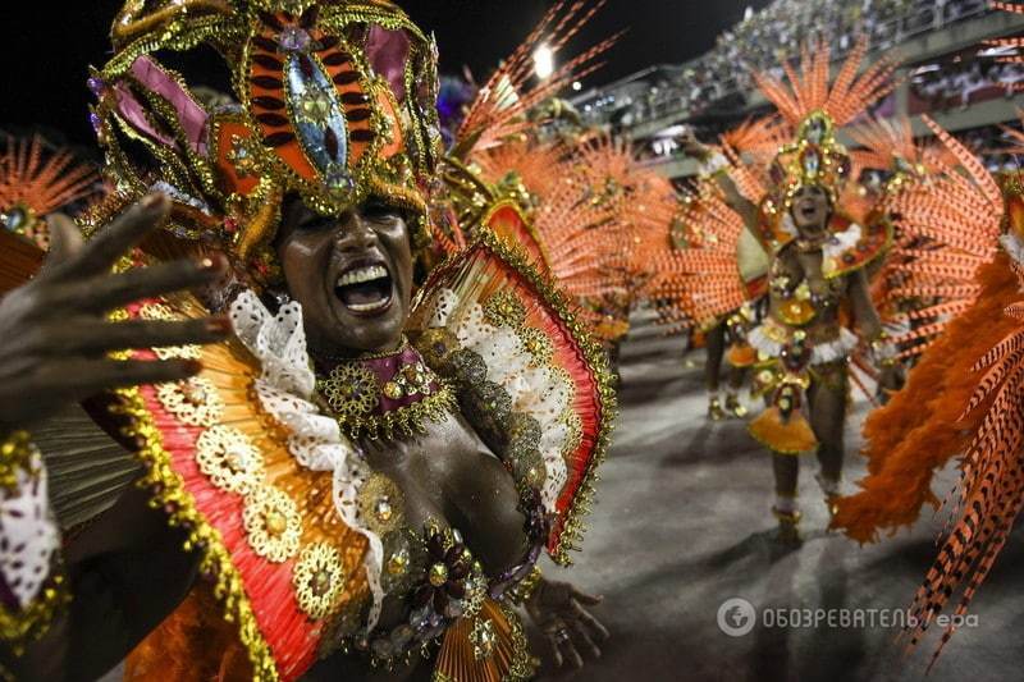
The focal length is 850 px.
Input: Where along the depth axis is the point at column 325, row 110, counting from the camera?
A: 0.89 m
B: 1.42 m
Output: B
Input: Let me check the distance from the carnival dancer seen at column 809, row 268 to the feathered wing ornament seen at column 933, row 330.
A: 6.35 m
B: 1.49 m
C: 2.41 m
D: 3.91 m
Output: B
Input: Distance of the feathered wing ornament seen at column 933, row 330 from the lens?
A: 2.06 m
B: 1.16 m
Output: A
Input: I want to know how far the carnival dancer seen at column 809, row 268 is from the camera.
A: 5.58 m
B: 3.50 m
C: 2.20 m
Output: B
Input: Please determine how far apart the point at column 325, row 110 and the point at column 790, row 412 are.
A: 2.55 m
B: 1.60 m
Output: A
